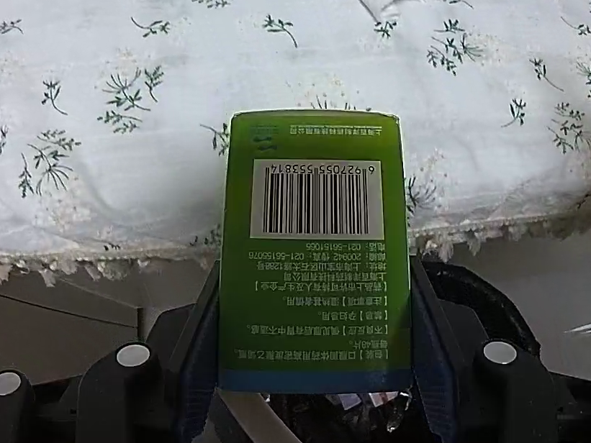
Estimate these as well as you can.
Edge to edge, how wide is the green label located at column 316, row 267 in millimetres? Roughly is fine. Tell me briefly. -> I'd put it at 46 mm.
